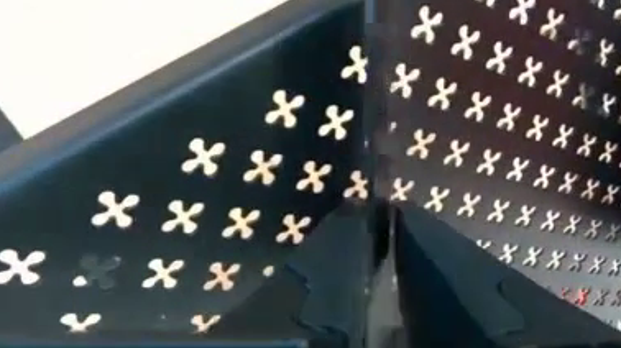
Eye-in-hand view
Estimate the distance from the camera to the point at (x=306, y=125). Use meters. Tell me briefly.
Answer: About 0.099 m from the camera.
Compute the depth of the point at (x=82, y=319) in camera coordinates. Use meters. Answer in a sentence.
Answer: That's 0.096 m.
How far back from the lens is the point at (x=217, y=288)? Use meters. Tell me briefly.
Answer: 0.104 m from the camera.
